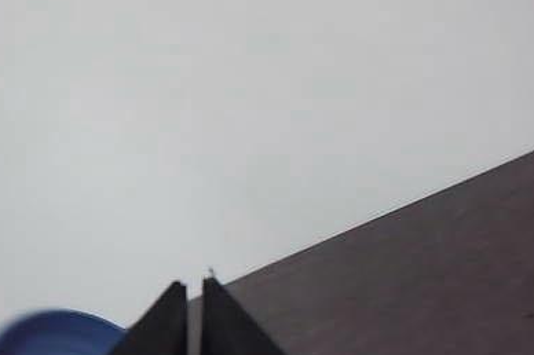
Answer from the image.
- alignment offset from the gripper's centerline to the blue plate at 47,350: left by 8.7 centimeters and down by 17.4 centimeters
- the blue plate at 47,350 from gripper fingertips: 28.0 centimeters
